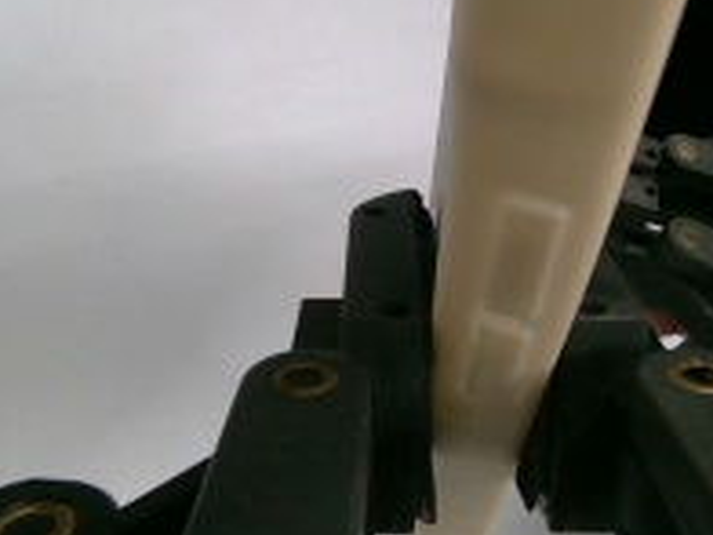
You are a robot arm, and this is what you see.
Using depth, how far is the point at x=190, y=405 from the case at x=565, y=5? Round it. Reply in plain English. The point at x=190, y=405 and the case at x=565, y=5 sit about 20 centimetres from each other.
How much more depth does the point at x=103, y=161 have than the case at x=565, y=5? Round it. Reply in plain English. The point at x=103, y=161 sits deeper in the scene than the case at x=565, y=5, by 20 centimetres.
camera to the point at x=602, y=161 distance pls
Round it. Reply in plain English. The depth at the point at x=602, y=161 is 6 centimetres.
